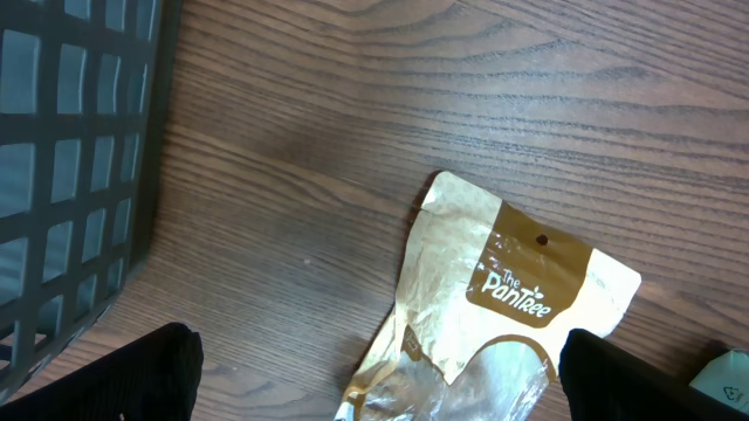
In the photo, the tan-and-brown paper pouch is found to the right of the gripper.
The along-axis distance from the fingertips to the tan-and-brown paper pouch works out to eleven centimetres.
